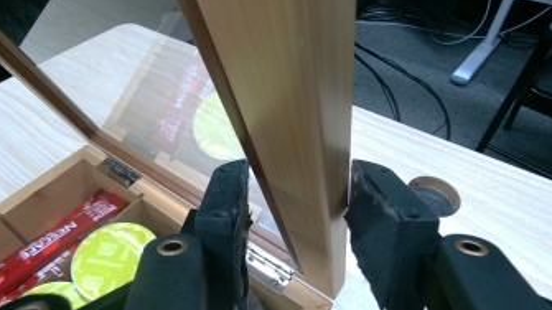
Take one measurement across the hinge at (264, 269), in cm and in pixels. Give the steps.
Real span ≈ 1.6 cm
Edges: (257, 280), (272, 258)
Apparent span = √((272 − 257)² + (280 − 258)²) = 27 px
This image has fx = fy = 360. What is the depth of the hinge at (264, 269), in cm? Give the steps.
Distance from the camera = focal length × real span / apparent span = 360 × 1.6 / 27 = 21.3 cm
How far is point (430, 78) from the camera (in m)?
1.539
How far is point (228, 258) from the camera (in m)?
0.073
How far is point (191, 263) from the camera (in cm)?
6.4
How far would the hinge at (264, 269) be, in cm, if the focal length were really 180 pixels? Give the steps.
Distance from the camera = focal length × real span / apparent span = 180 × 1.6 / 27 = 10.7 cm
